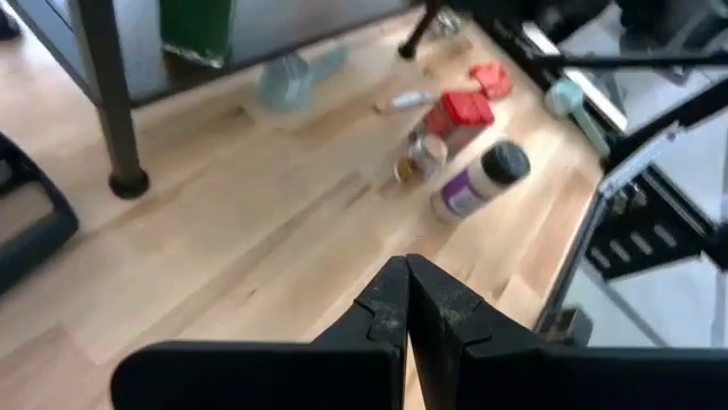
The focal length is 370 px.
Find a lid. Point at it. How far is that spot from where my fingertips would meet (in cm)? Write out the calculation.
Where the fingertips would meet: pixel (400, 273), depth ~ 11.0 cm
Lid: pixel (504, 161), depth ~ 35.3 cm
Forward = object depth - fingertip depth = 35.3 - 11.0 = 24.3 cm
Right of the fingertips ~ 12.2 cm
Down from the fingertips ~ -6.5 cm
Total distance = sqrt(forward**2 + right**2 + down**2) = sqrt(24.3**2 + 12.2**2 + (-6.5)**2) = 28.0 cm
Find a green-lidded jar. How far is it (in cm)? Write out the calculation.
Position in the image: (196, 21)
Edge pixels: (160, 34), (231, 34)
Span in pixels = 231 - 160 = 71 px
Actual span ~ 4.7 cm
Depth = focal length * actual span / span in pixels = 370 * 4.7 / 71 = 24.5 cm
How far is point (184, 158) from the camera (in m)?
0.338
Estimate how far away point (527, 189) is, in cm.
53.2
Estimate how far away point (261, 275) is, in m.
0.322
